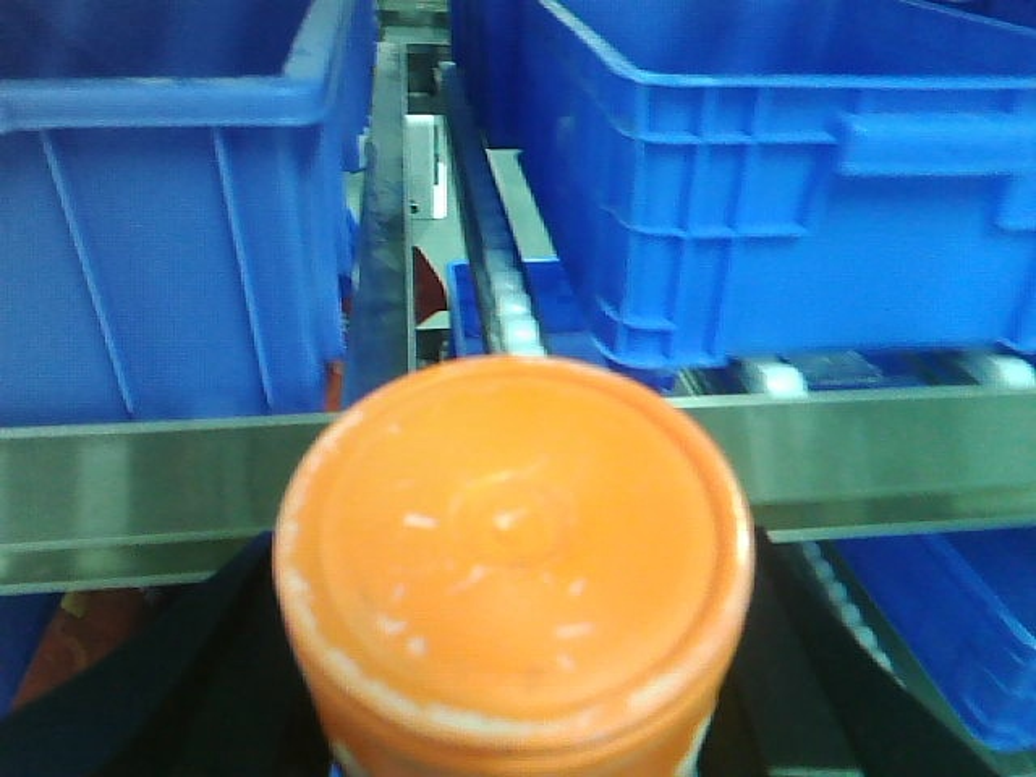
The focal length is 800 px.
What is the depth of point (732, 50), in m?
0.84
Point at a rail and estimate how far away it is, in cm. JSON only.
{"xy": [148, 488], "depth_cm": 38.9}
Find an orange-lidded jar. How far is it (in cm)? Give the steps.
Pixel: (510, 552)
Edges: (274, 566), (753, 566)
Apparent span = 753 - 274 = 479 px
Physical span ≈ 4.9 cm
Depth = focal length × physical span / apparent span = 800 × 4.9 / 479 = 8.2 cm
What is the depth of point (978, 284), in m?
0.45
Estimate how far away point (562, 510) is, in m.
0.09
